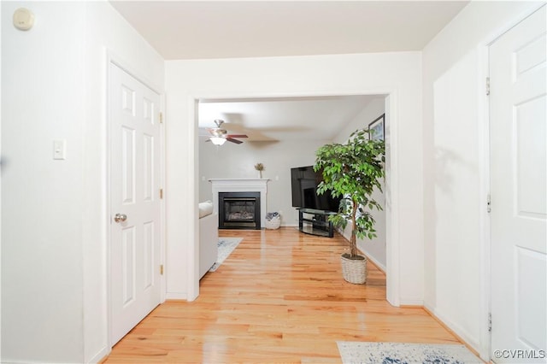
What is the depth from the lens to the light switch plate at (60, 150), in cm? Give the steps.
Opposite edges: (59, 139), (59, 160)
Real size across the view ≈ 12.3 cm
Apparent size = 160 - 139 = 21 px
Focal length ≈ 240 px
Depth = focal length * real size / apparent size = 240 * 12.3 / 21 = 140.6 cm
